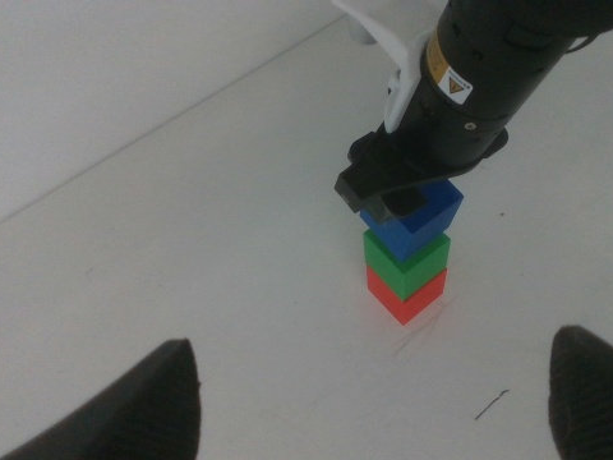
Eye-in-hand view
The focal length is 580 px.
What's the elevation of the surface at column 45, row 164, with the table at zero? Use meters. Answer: 0.05 meters.
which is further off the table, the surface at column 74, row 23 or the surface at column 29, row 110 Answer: The surface at column 74, row 23.
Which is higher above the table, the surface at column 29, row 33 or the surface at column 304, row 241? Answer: The surface at column 29, row 33.
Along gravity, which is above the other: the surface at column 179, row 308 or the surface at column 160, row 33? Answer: The surface at column 160, row 33.
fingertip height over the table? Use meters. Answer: 0.37 meters.
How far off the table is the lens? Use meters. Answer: 0.49 meters.
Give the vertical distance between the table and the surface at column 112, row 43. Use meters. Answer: 0.14 meters.
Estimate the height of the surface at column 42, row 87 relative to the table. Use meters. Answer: 0.13 meters.
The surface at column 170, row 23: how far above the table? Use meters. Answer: 0.13 meters.
